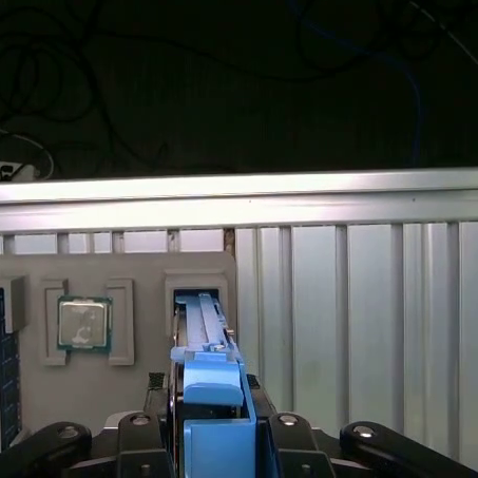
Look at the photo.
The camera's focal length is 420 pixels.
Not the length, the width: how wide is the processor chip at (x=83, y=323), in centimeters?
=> 3.7 centimeters
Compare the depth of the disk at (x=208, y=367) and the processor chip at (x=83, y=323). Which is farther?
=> The processor chip
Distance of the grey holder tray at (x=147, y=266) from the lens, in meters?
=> 0.292 meters
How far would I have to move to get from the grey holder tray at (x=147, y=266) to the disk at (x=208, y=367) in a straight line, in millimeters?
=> 164 millimeters
